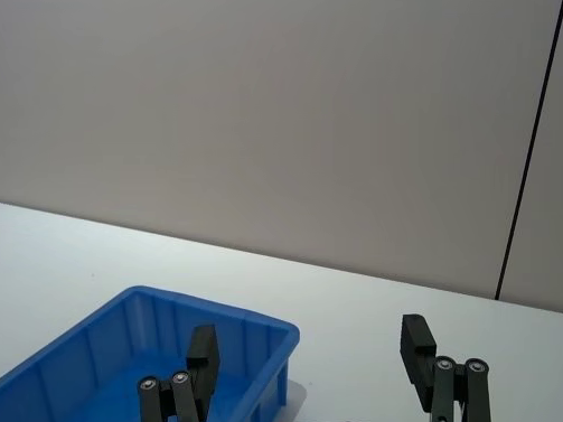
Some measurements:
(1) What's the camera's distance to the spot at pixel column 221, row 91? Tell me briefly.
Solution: Somewhere near 0.589 meters.
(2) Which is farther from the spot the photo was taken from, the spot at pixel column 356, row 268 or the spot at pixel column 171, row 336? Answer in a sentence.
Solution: The spot at pixel column 356, row 268 is the farther one.
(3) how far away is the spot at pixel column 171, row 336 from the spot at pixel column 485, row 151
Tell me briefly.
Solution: approx 0.389 meters
